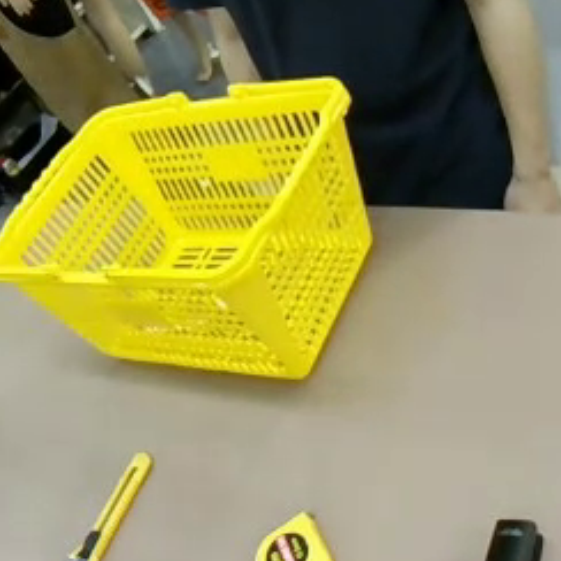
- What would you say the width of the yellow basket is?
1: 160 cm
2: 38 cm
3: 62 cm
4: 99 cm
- 2
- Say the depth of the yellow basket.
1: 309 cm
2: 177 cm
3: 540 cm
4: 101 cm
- 4
